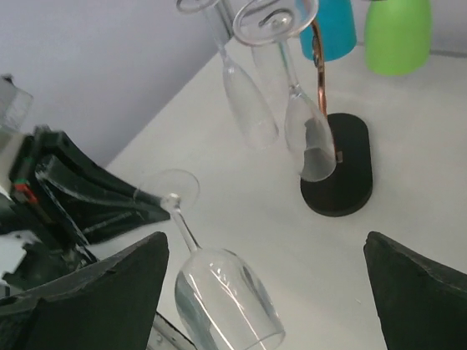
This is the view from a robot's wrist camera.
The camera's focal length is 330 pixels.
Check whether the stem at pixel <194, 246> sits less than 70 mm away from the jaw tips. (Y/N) N
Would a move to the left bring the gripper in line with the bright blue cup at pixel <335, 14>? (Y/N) N
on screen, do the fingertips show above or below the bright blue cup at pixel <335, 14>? below
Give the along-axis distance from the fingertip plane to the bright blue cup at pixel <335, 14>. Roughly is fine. 38 cm
